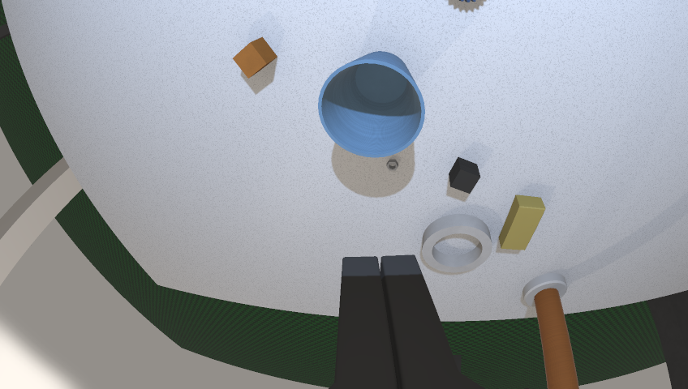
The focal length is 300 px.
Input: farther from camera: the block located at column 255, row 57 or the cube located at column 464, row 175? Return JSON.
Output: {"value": "cube"}
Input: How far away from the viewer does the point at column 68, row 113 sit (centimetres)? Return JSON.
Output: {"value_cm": 43.6}
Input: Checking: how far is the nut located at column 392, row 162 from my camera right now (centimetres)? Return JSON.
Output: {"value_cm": 36.3}
